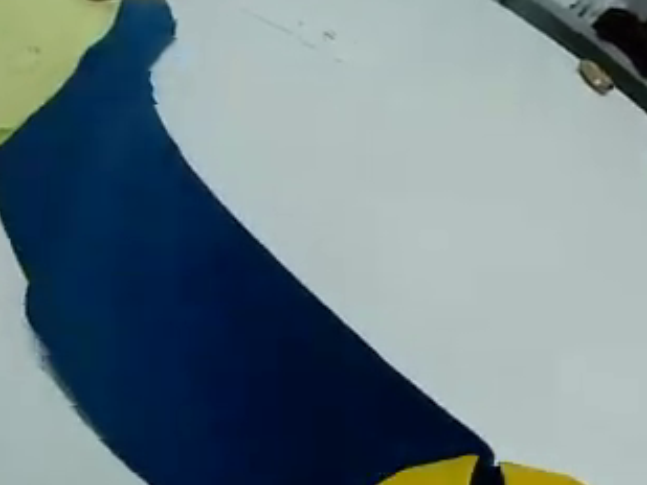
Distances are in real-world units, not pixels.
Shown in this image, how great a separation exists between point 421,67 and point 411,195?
197 millimetres

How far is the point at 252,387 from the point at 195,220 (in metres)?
0.086

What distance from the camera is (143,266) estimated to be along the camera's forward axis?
184 millimetres

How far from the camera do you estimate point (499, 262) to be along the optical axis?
261 millimetres

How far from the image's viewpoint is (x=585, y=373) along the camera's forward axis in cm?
22.1

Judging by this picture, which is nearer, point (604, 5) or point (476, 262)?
point (476, 262)

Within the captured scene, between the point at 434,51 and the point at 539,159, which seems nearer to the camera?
the point at 539,159

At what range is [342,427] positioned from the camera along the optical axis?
153 millimetres

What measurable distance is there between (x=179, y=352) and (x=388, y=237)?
0.131m

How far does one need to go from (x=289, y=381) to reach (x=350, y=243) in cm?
9.1

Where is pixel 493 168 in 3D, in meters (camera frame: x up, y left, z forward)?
(0.060, -0.132, 0.330)

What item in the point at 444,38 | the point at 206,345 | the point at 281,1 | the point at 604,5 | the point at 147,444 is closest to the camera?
the point at 147,444

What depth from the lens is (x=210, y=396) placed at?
158 mm

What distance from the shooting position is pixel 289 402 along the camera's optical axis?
0.524 ft

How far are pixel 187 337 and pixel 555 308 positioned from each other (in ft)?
0.711

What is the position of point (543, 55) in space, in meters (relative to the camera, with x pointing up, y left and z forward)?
(0.325, -0.346, 0.630)

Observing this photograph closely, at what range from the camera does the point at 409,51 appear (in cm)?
42.1

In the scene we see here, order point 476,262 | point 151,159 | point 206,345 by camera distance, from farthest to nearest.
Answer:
1. point 476,262
2. point 151,159
3. point 206,345

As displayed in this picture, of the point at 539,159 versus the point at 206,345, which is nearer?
the point at 206,345

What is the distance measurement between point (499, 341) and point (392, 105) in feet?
0.677

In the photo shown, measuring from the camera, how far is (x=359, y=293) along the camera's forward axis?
21.5cm

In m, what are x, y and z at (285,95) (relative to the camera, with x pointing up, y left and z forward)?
(0.102, 0.031, 0.301)

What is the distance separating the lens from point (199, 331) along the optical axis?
17.4 cm
